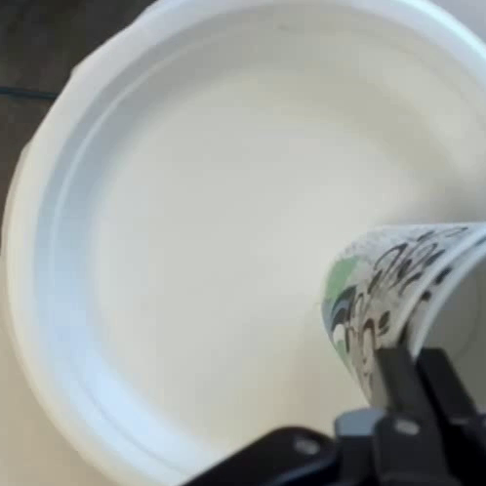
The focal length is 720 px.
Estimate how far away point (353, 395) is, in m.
0.321
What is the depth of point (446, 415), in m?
0.137
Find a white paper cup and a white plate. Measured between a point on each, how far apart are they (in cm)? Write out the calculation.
White paper cup: pixel (418, 290), depth ≈ 18.0 cm
White plate: pixel (297, 114), depth ≈ 28.2 cm
Difference across the image ≈ 7.9 cm
Depth difference = 28.2 - 18.0 = 10.2 cm
Total distance = √(difference across the image² + depth difference²) = √(7.9² + 10.2²) = 12.9 cm
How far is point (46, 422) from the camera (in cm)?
30.5
